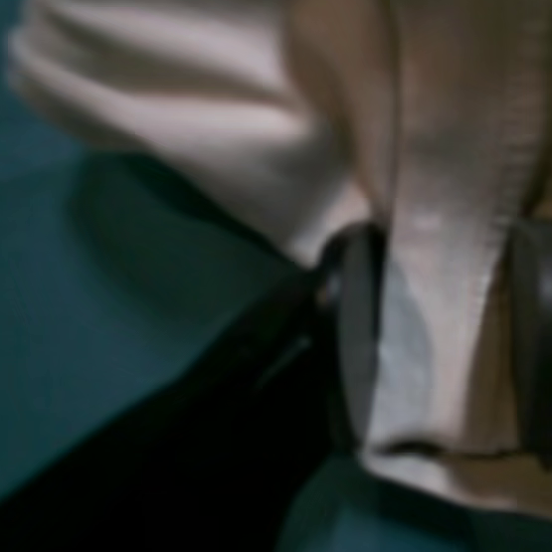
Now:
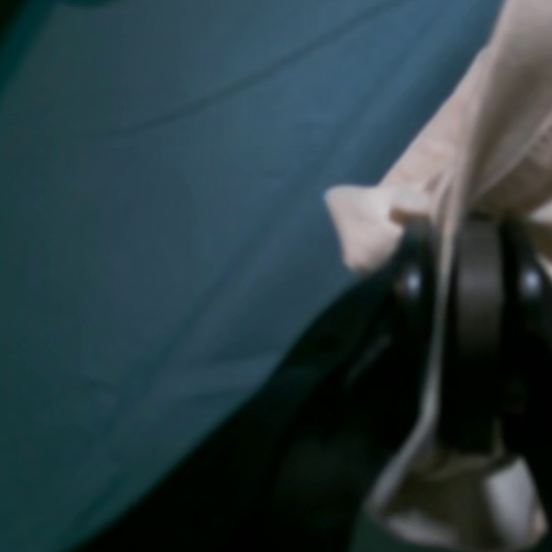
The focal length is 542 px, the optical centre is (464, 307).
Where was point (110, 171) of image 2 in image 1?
out of view
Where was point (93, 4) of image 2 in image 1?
out of view
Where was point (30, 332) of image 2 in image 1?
out of view
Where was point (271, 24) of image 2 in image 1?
out of view
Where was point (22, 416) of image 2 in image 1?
out of view
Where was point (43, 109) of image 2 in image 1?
out of view
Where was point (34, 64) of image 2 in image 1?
out of view
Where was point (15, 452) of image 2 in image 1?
out of view
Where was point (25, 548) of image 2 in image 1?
out of view
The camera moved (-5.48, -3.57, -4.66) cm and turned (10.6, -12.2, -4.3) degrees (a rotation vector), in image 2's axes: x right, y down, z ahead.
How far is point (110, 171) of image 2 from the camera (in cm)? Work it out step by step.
Match in image 1: out of view, so can't triangulate
Estimated depth ≈ 23.0 cm
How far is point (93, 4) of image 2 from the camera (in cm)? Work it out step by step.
Match in image 1: out of view, so can't triangulate
Estimated depth ≈ 23.3 cm
